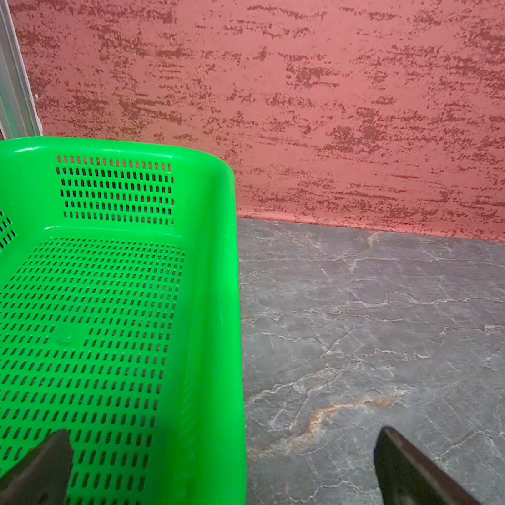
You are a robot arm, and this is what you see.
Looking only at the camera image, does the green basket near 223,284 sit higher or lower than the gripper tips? Higher.
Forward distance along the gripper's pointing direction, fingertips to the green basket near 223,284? 97 millimeters.
